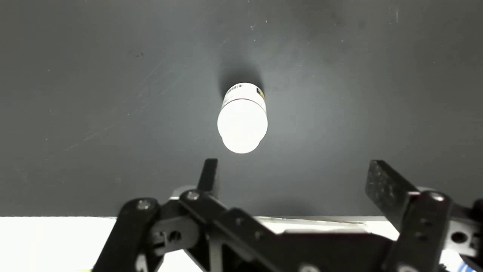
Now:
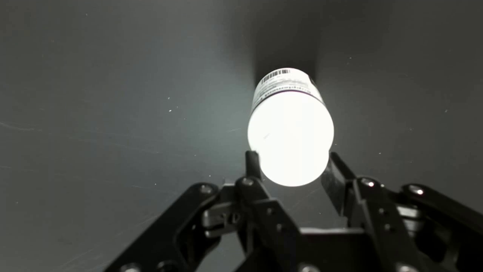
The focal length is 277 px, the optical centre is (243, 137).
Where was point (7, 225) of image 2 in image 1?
[76, 36]
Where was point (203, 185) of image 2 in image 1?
on the gripper
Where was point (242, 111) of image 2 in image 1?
out of view
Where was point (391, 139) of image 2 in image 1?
out of view
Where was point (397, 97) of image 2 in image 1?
out of view
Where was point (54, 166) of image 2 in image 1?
out of view
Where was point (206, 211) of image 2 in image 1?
on the gripper
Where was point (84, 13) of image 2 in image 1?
out of view
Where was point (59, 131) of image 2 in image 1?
out of view
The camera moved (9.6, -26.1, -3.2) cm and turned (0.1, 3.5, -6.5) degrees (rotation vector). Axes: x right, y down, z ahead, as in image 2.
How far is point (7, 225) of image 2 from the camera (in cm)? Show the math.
Match in image 1: (76, 36)
Lens distortion: small
Without the rotation = (76, 36) rotated by (-0.1, -3.5, 6.5) degrees = (65, 13)
Parallax in y = 13 - 225 = -212 px
Pixels from centre = 13 - 137 = -124 px
Depth = (focal length * move down - pixels from centre * move ahead) / parallax = (277 * (-26.1) - (-124) * (-3.2)) / (-212) = (-7229.7 - 396.8) / (-212) = -7626.5 / (-212) = 36.0 cm
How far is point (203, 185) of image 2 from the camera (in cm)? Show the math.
Match in image 1: it moves with the camera, so can't triangulate
Depth ~ 11.8 cm
